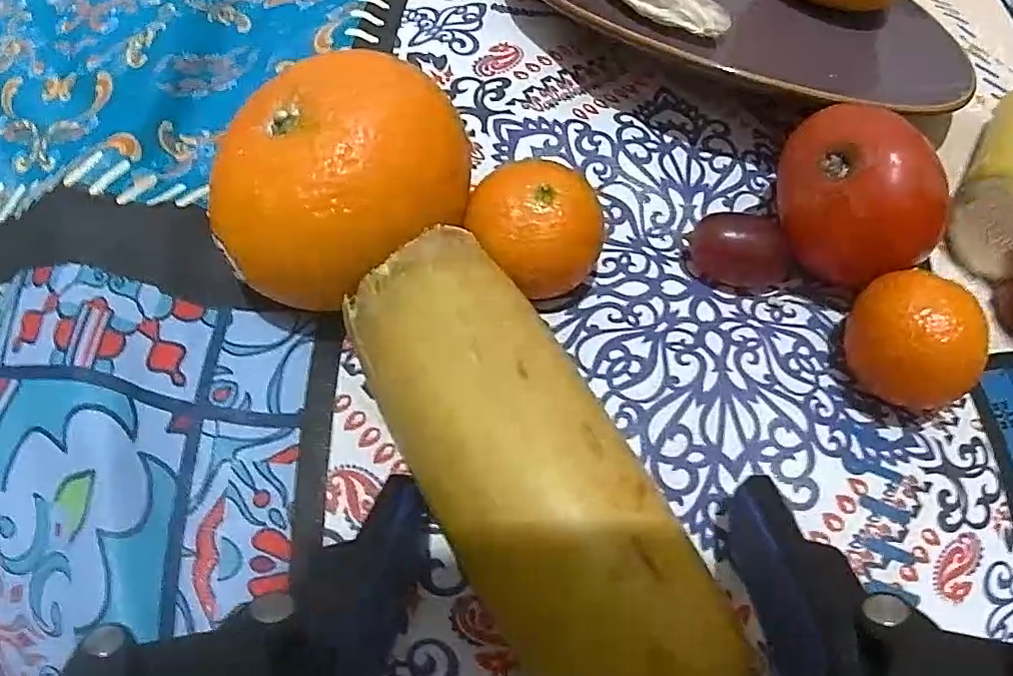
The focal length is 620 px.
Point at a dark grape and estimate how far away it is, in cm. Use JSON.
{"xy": [739, 251], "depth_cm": 15.0}
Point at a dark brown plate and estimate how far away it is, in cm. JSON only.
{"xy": [894, 57], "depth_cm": 21.2}
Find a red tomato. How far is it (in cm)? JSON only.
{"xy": [861, 188], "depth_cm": 13.2}
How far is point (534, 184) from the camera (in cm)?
13.4
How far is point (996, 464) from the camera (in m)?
0.135
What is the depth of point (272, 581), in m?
0.107
